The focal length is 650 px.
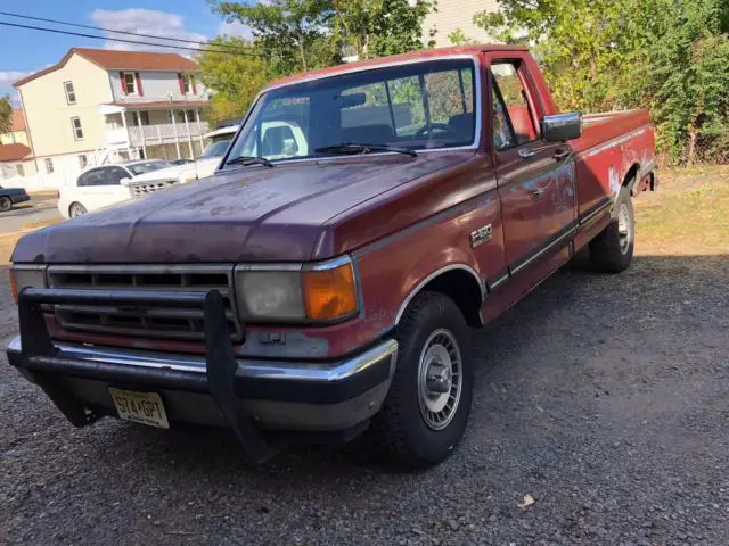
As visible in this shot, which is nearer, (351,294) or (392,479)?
(351,294)

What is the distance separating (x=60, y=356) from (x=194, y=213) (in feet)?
2.85

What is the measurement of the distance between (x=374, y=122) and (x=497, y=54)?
3.20ft

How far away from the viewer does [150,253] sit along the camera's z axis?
8.63ft

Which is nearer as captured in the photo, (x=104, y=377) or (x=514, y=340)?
(x=104, y=377)

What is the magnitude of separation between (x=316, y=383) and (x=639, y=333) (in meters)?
3.00

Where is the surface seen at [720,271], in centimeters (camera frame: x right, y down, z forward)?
(313, -2, 569)

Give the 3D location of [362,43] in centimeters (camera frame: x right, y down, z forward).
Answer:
(-5, -666, 1878)

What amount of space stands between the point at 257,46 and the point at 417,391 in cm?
2449

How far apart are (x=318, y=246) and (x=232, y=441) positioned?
998 mm

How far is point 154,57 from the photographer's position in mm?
45781

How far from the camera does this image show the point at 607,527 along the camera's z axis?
8.29ft

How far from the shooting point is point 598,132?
515 centimetres

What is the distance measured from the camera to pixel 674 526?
2.50 metres

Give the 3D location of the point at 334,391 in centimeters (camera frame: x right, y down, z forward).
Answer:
(-11, 43, 234)

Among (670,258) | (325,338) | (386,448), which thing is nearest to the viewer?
(325,338)

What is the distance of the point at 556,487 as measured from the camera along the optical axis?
2822 millimetres

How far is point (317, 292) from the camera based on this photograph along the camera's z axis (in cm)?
237

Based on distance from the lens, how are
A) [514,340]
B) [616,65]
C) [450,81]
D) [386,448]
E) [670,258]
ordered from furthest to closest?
[616,65], [670,258], [514,340], [450,81], [386,448]

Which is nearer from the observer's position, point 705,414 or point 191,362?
point 191,362

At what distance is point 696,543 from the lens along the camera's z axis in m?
2.39

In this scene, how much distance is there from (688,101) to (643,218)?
3689mm

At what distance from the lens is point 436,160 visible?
3.34 meters
